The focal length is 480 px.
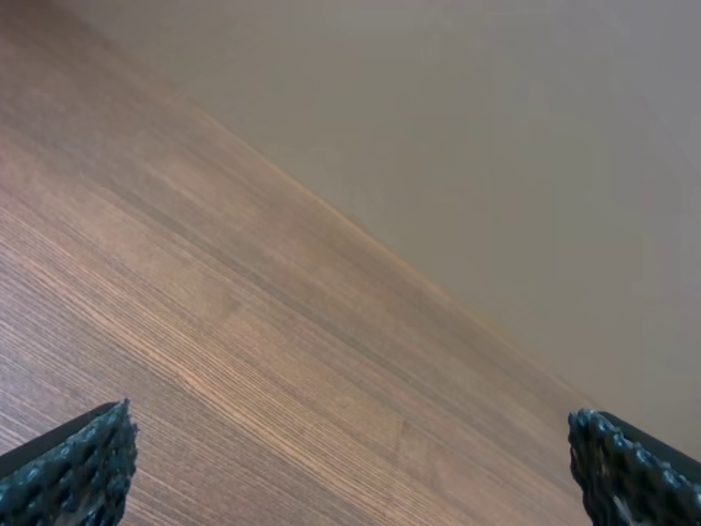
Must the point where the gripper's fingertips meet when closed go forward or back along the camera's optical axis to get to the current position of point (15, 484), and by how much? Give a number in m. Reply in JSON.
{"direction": "back", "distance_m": 0.031}

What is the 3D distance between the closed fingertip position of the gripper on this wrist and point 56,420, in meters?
0.206

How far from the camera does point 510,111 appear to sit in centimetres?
54.1

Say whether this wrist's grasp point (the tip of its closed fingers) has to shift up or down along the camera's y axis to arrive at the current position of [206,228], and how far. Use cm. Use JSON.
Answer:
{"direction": "up", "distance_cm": 6.5}

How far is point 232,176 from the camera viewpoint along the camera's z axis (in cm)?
53.0

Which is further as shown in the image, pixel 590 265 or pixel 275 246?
pixel 590 265

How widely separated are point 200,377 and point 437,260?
39.7cm

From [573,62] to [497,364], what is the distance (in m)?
0.355

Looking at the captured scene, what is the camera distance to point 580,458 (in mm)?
99

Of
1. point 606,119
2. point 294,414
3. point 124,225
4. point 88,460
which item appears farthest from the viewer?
point 606,119

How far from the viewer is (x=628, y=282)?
1.938ft

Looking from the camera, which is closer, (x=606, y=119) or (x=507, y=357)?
(x=606, y=119)

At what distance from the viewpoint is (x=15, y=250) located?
11.48 inches

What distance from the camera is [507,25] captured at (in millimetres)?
507

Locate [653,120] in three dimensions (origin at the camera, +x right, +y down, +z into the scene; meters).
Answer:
(0.338, -0.159, 0.515)

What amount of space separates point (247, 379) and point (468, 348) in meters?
0.314

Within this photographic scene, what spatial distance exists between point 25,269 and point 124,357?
0.080 metres

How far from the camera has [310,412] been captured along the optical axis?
1.103 ft

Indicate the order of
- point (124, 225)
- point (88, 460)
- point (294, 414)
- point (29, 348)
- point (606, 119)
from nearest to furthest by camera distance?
point (88, 460)
point (29, 348)
point (294, 414)
point (124, 225)
point (606, 119)

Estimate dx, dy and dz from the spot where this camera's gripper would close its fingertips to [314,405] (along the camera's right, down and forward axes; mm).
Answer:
(-27, 69, 248)

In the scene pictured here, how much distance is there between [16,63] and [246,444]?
1.355 feet

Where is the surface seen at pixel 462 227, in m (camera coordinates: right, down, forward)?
(0.144, -0.046, 0.605)

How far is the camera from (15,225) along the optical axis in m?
0.305

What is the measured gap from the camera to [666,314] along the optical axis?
23.51 inches

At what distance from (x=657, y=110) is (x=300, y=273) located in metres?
0.430

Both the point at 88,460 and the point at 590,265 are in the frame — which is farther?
the point at 590,265

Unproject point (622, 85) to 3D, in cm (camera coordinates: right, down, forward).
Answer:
(29.9, -19.5, 50.8)
